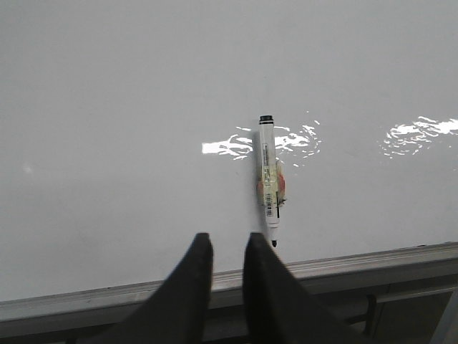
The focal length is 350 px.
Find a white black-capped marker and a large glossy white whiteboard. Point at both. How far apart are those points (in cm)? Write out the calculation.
White black-capped marker: pixel (268, 180), depth ≈ 36.0 cm
Large glossy white whiteboard: pixel (129, 130), depth ≈ 36.6 cm
Gap across the image ≈ 15.2 cm
Depth gap = 36.6 − 36.0 = 0.6 cm
Distance = √(gap across the image² + depth gap²) = √(15.2² + 0.6²) = 15.2 cm
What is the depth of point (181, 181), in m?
0.371
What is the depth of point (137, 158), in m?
0.366
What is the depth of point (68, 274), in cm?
35.3
